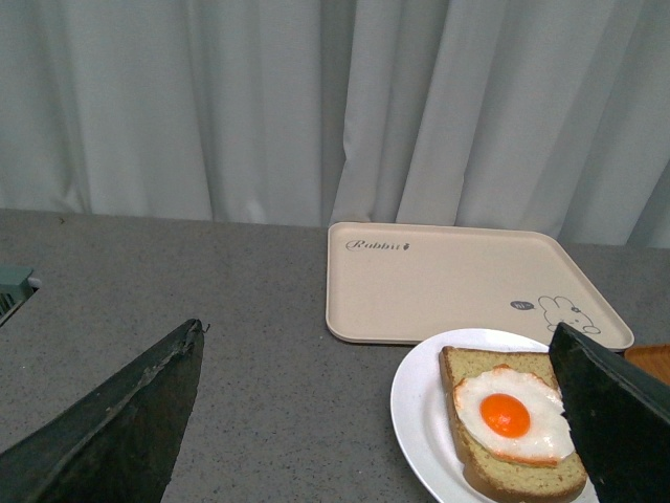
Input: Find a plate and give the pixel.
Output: x=418, y=409
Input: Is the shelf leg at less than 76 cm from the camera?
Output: No shelf leg in view.
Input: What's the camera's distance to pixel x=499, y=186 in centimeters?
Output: 66.3
